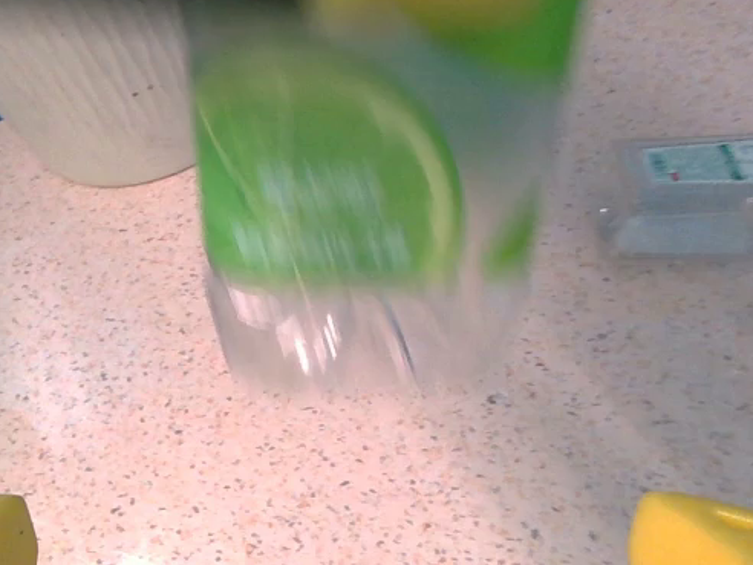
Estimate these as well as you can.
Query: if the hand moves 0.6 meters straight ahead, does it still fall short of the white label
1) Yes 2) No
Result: 2)
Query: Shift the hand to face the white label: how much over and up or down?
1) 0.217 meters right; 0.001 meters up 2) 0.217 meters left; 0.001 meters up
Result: 1)
